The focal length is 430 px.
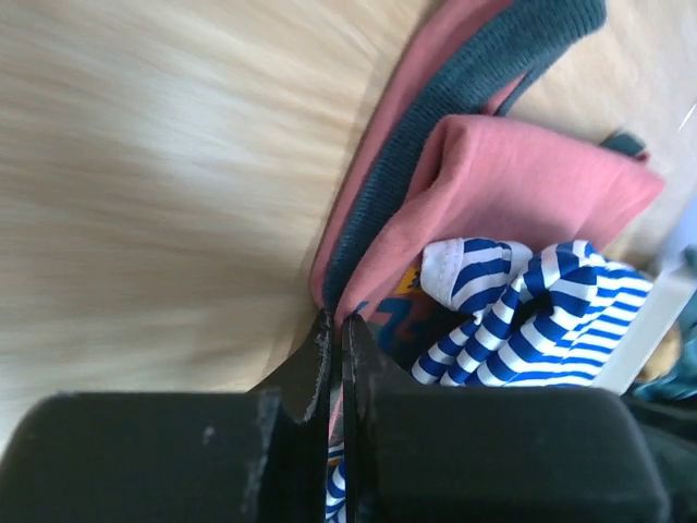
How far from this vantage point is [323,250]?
0.135 m

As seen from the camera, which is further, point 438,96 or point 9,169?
point 438,96

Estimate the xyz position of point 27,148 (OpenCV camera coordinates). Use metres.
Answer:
(-0.056, -0.020, 0.073)

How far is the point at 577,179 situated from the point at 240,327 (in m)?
0.159

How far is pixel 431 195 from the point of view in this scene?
0.427 feet

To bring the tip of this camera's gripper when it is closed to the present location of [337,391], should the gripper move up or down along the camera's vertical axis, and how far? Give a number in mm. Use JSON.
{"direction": "down", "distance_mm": 23}

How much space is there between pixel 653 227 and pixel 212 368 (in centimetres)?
55.0

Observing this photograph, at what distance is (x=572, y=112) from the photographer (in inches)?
8.26

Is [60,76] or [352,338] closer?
[60,76]

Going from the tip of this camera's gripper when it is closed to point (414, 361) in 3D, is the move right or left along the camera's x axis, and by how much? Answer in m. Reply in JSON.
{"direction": "right", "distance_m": 0.030}

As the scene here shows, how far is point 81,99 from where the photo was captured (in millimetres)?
75

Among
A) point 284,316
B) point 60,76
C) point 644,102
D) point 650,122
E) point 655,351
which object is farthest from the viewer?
point 655,351

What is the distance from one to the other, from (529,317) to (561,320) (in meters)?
0.011

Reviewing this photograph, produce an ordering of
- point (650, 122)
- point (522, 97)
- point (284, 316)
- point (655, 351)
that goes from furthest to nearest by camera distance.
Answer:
1. point (655, 351)
2. point (650, 122)
3. point (522, 97)
4. point (284, 316)

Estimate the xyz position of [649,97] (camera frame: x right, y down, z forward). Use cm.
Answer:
(19.4, -10.8, 27.3)

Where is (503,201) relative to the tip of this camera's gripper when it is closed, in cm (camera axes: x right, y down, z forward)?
(6.1, -4.2, 1.1)

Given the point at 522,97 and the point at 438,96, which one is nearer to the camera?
the point at 438,96

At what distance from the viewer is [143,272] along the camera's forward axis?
3.91 inches

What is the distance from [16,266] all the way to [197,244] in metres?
0.036

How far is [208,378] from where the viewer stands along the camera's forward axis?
13.0 centimetres

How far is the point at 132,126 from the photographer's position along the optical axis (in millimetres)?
83

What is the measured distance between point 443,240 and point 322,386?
0.081m

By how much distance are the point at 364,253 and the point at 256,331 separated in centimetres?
4.3

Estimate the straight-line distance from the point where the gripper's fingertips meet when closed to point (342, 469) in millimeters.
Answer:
56

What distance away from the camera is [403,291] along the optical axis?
0.494ft

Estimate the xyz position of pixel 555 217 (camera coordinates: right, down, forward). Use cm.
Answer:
(9.2, -2.1, 19.1)

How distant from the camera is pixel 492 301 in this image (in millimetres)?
148
